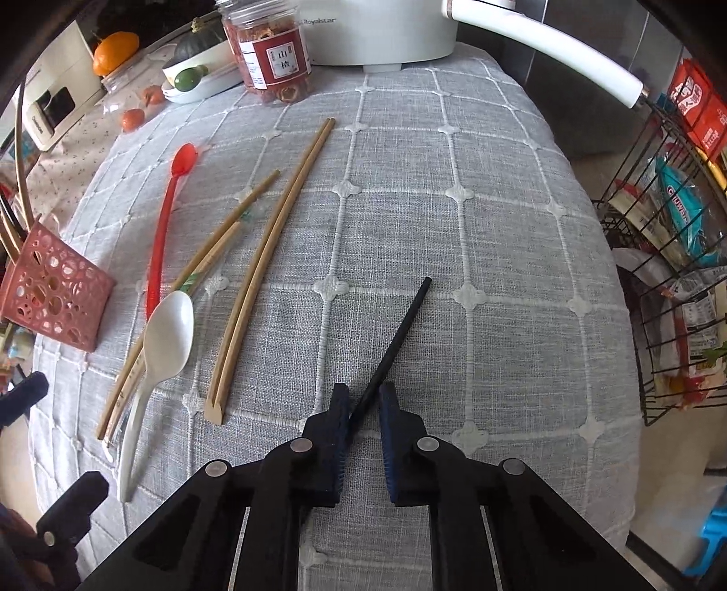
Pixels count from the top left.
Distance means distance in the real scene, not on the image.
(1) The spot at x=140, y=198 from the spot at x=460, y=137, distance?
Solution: 11.3 inches
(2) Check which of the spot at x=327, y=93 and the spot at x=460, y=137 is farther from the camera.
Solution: the spot at x=327, y=93
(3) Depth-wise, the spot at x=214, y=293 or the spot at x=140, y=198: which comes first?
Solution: the spot at x=214, y=293
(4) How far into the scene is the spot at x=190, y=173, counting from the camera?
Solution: 7.2 inches
